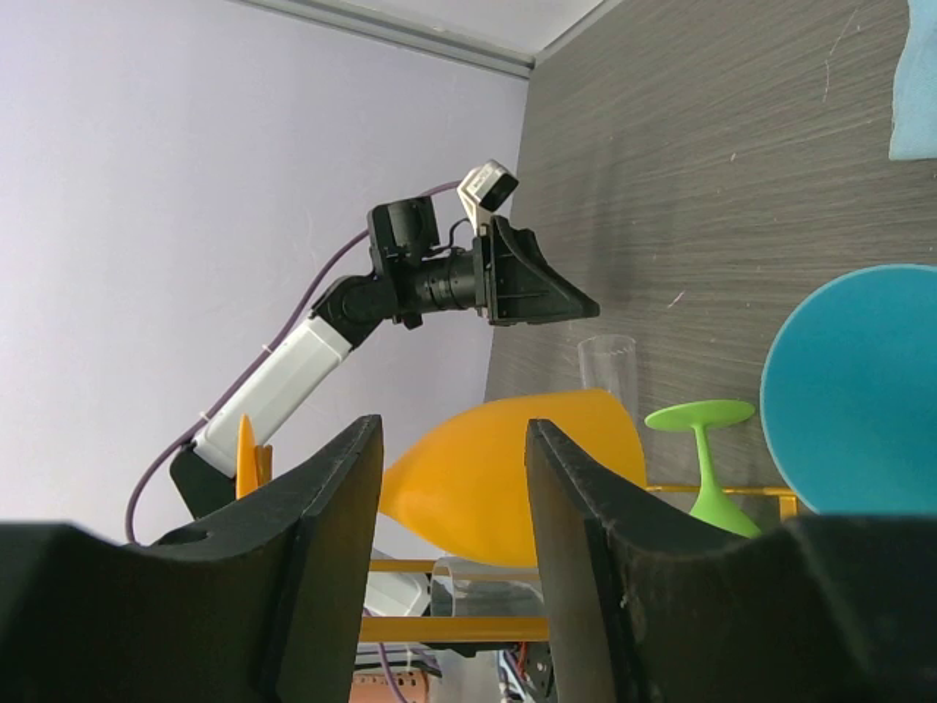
Query: What's the left-right separation from the fingertips to the soft blue cloth at column 912, row 109, in cm?
Result: Right 23.8 centimeters.
Query: the depth at the soft blue cloth at column 912, row 109, in cm?
Result: About 29.8 centimeters.
